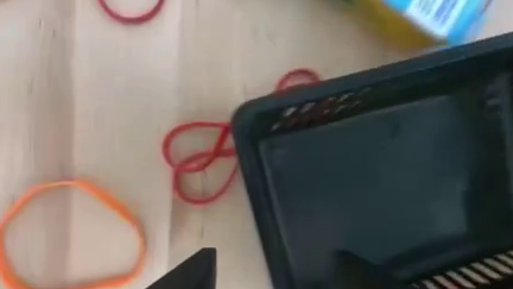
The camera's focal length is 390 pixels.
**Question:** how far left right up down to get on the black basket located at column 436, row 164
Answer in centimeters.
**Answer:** right: 8.1 / up: 0.5

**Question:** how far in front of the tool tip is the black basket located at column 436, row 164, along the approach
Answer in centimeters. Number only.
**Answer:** 8.3

